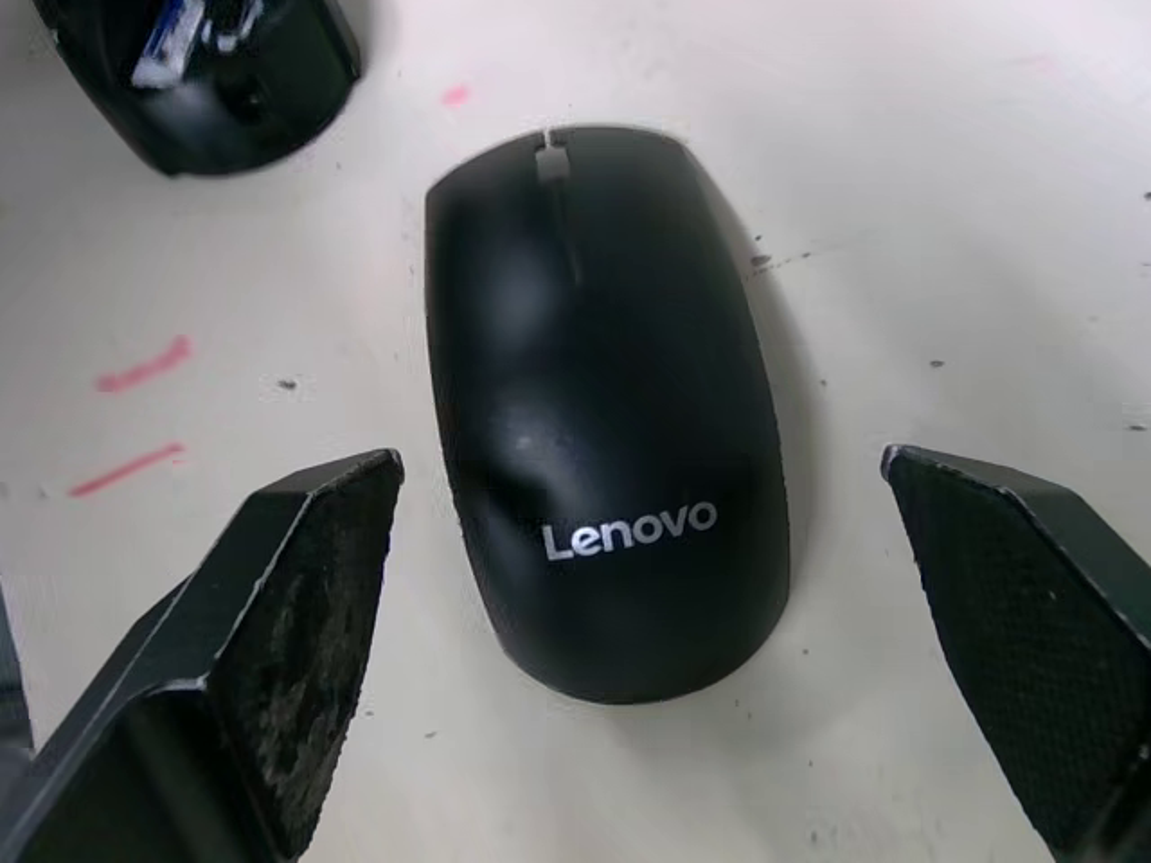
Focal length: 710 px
- With the gripper opened to 32 mm, will the cover at column 605, row 405 fit between the fingers? True or false?
= False
- What is the depth value of the cover at column 605, row 405? Use millimetres. Leave out the unit.
= 117
- The length of the cover at column 605, row 405 is what? Use millimetres. Leave out the unit.
= 116
